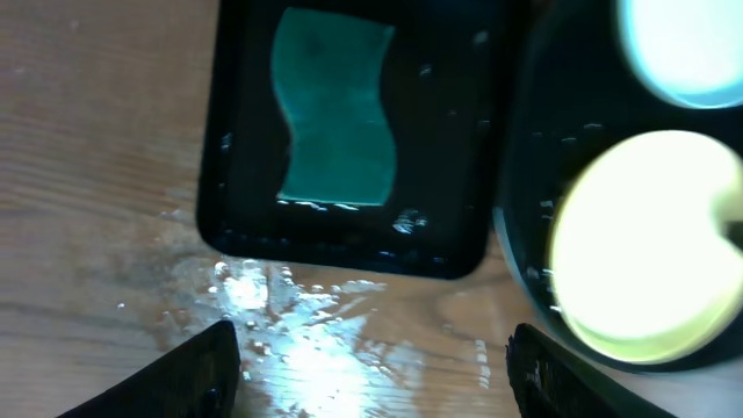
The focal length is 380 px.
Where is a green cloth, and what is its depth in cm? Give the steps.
Location: (334, 110)
Opposite edges: (281, 109), (382, 108)
Size in the image = √((382 − 281)² + (109 − 108)²) = 101 px
Physical size ≈ 6.7 cm
Depth = focal length × physical size ÷ size in the image = 380 × 6.7 ÷ 101 = 25.2 cm
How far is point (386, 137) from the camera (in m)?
0.254
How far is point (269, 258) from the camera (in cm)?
26.2
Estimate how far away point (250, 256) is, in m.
0.260
